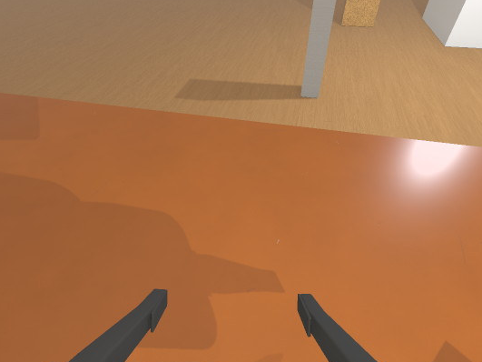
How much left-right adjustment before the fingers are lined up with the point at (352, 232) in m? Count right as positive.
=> 0.091
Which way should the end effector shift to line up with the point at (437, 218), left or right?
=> right
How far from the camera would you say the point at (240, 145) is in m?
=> 0.289
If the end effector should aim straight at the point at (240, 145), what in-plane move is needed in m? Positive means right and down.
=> [0.004, -0.098]
